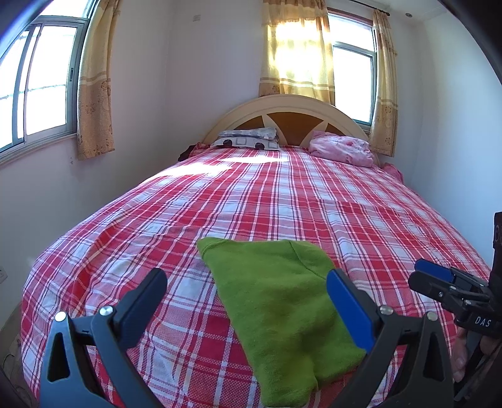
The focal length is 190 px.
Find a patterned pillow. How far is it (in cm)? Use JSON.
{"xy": [251, 142], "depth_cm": 155.7}
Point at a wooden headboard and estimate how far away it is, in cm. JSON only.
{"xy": [295, 115], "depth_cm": 166.3}
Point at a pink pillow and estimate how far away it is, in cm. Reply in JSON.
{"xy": [330, 146], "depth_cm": 140.7}
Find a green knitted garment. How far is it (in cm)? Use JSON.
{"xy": [297, 343], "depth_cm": 17.8}
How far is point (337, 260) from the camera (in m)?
0.376
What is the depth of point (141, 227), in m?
0.452
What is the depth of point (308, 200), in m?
0.635
